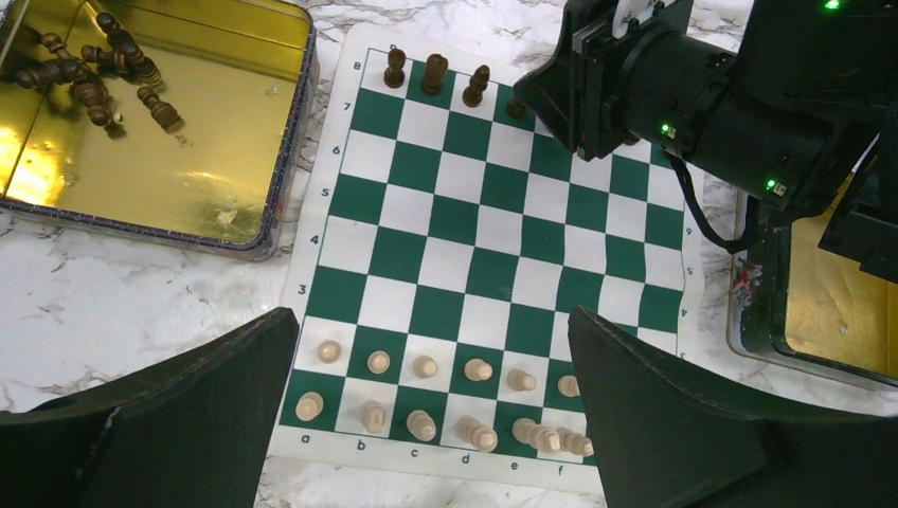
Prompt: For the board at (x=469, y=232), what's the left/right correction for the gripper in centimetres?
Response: 2.1 cm right.

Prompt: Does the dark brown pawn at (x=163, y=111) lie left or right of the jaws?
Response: Left.

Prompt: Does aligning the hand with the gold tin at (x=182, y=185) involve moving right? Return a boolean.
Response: False

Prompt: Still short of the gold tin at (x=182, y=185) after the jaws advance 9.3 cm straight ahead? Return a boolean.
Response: True

